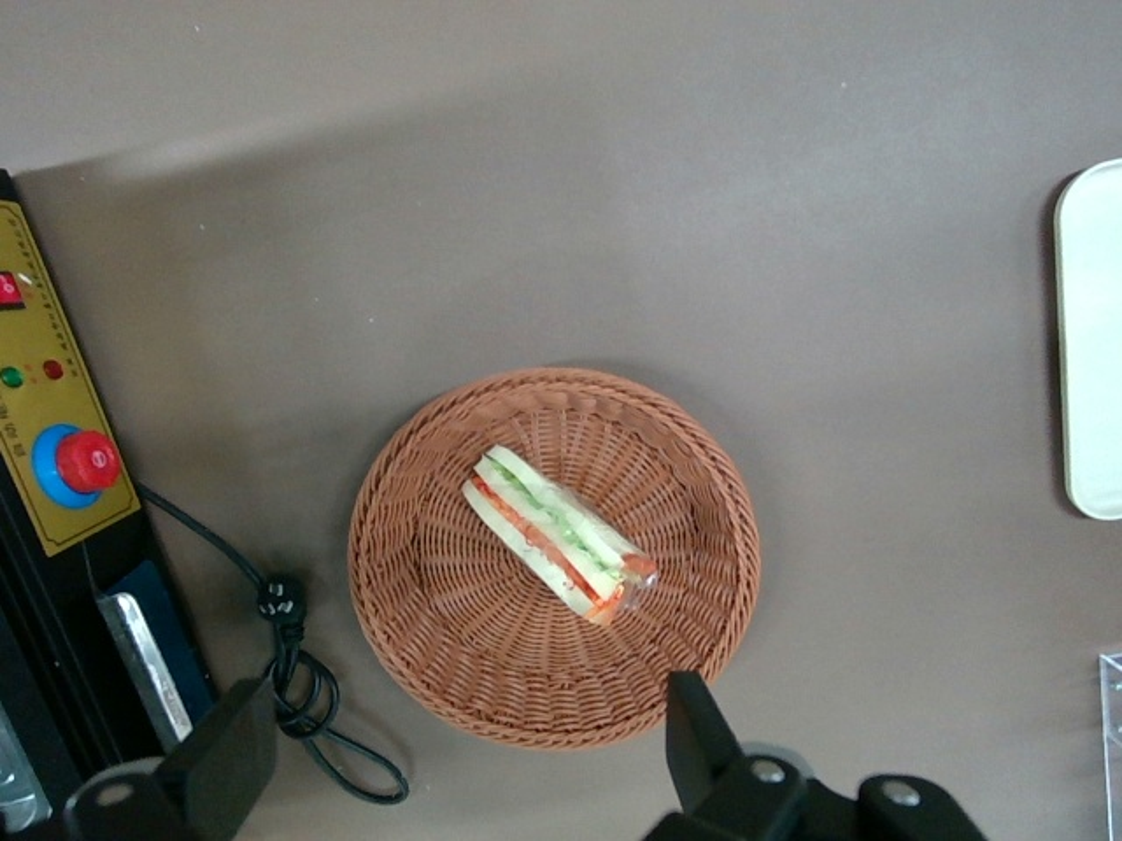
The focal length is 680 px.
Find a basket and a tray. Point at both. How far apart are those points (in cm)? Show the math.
Basket: pixel (439, 629), depth: about 53.2 cm
Tray: pixel (1094, 333), depth: about 49.7 cm
Offset across the image: about 53.9 cm
Depth offset = 53.2 - 49.7 = 3.5 cm
Total distance = sqrt(offset across the image^2 + depth offset^2) = sqrt(53.9^2 + 3.5^2) = 54.0 cm
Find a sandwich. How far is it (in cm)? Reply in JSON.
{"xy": [556, 554], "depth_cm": 42.9}
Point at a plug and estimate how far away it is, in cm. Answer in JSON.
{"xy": [283, 600], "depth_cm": 51.7}
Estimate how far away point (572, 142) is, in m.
0.472
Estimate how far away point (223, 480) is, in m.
0.526
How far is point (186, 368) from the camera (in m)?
0.507
